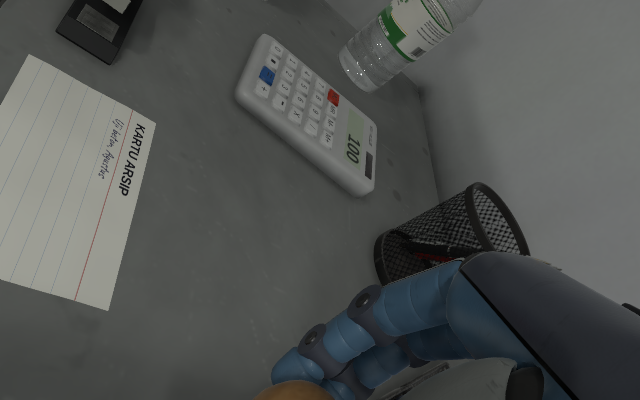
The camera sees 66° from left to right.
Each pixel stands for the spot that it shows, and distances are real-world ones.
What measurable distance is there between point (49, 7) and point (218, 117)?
0.121m

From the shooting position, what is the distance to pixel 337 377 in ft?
0.508

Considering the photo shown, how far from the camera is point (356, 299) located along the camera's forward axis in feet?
0.490

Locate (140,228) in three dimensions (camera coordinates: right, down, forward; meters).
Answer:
(-0.097, 0.015, 0.265)

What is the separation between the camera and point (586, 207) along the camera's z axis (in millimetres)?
434

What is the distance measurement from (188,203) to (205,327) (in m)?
0.076

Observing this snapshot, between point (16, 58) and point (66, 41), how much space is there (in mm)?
36

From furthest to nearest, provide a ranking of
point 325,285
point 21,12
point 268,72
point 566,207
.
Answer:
point 566,207 → point 268,72 → point 325,285 → point 21,12

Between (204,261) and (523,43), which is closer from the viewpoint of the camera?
(204,261)

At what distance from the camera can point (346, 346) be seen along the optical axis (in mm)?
145

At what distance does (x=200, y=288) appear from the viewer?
274 mm

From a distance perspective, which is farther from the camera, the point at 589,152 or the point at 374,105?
the point at 374,105

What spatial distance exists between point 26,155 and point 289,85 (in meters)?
0.225

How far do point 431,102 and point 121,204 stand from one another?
0.500m

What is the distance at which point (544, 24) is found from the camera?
0.577 m

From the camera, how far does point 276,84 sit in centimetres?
40.6

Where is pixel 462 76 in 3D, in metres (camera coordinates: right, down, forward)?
(0.187, -0.162, 0.645)

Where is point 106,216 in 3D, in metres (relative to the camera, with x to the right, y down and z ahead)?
(-0.110, 0.008, 0.252)

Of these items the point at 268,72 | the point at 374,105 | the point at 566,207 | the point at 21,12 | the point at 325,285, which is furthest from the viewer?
the point at 374,105

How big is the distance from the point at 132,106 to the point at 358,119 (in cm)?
23.0

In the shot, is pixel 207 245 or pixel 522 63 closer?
pixel 207 245

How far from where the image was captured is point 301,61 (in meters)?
0.487

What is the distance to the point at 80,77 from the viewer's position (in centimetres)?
28.4
